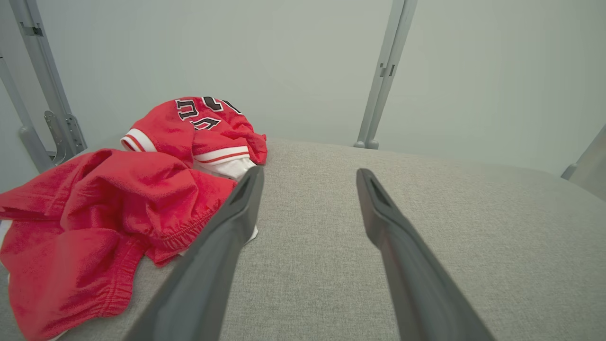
Query: Is the spot at pixel column 48, row 205 more in the foreground than the spot at pixel column 84, row 274?
Result: No.
Query: Please compare the spot at pixel column 533, row 305 and the spot at pixel column 387, row 237 and say which is nearer to the camera. Use a full sentence.
Result: Of the spot at pixel column 533, row 305 and the spot at pixel column 387, row 237, the shallower in depth is the spot at pixel column 387, row 237.
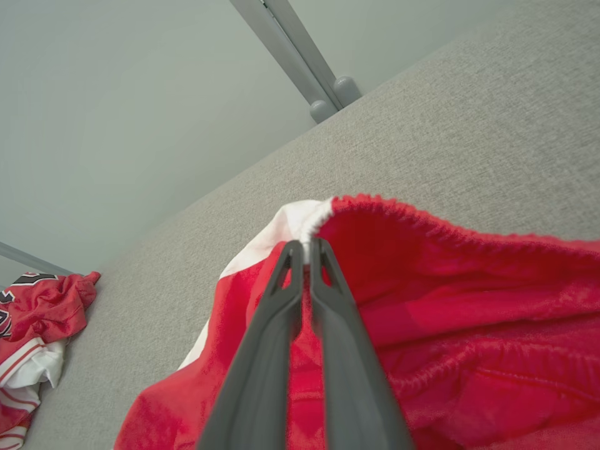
Query: Is the spot at pixel column 185, row 414 more in the foreground than the spot at pixel column 566, row 44?
Result: Yes.
Query: Please compare the spot at pixel column 249, row 42 and the spot at pixel column 77, row 237 and say which is nearer to the camera. Use a full sentence.
Result: Of the spot at pixel column 249, row 42 and the spot at pixel column 77, row 237, the shallower in depth is the spot at pixel column 249, row 42.
